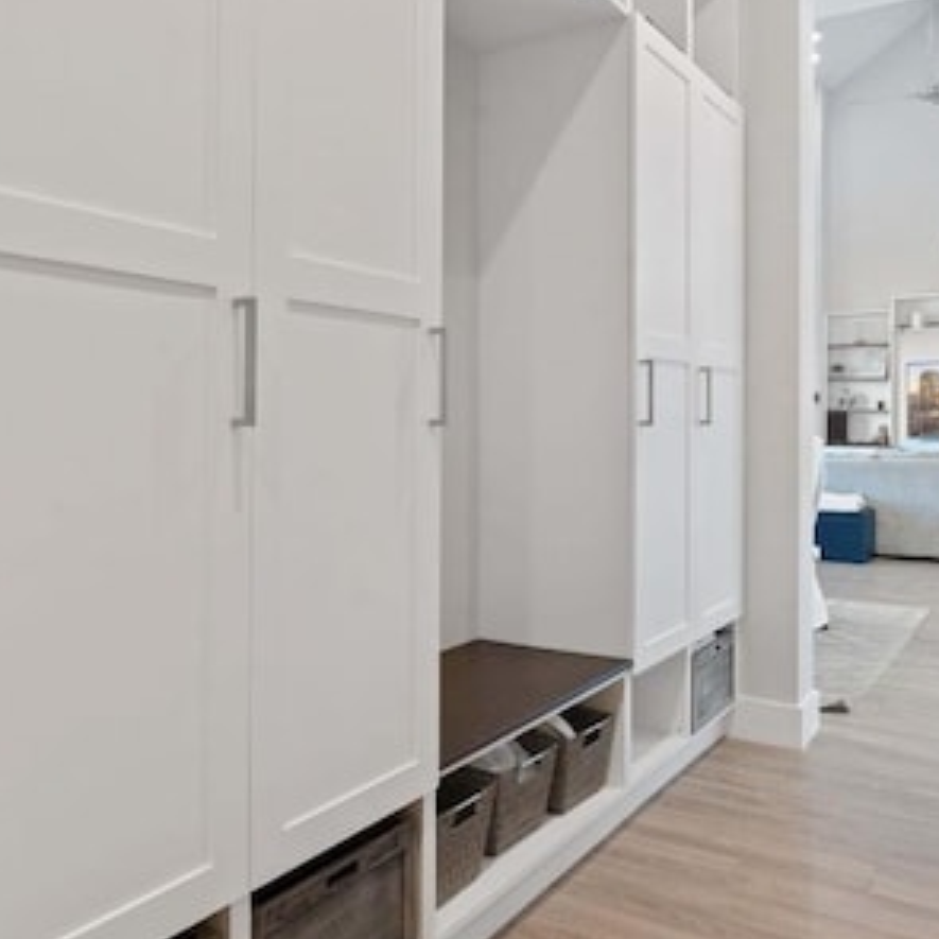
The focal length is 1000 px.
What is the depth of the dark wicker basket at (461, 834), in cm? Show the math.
Edge pixels: (465, 764), (464, 889)
Real size ~ 25.3 cm
Size in pixels = sqrt((465 - 464)**2 + (889 - 764)**2) = 125 px
Depth = focal length * real size / size in pixels = 1000 * 25.3 / 125 = 202.4 cm
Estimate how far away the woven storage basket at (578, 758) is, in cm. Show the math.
Edge pixels: (581, 703), (582, 802)
Real size ~ 24.9 cm
Size in pixels = sqrt((582 - 581)**2 + (802 - 703)**2) = 99 px
Depth = focal length * real size / size in pixels = 1000 * 24.9 / 99 = 251.5 cm
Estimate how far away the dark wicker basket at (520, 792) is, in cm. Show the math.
Edge pixels: (543, 730), (490, 855)
Real size ~ 31.1 cm
Size in pixels = sqrt((543 - 490)**2 + (855 - 730)**2) = 136 px
Depth = focal length * real size / size in pixels = 1000 * 31.1 / 136 = 228.7 cm
